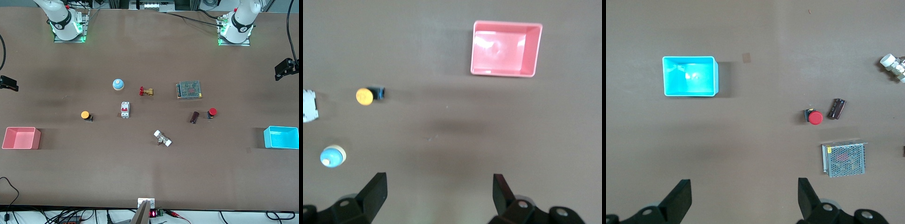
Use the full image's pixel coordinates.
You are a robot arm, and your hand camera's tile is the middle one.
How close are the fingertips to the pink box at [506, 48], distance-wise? I estimate 0.39 m.
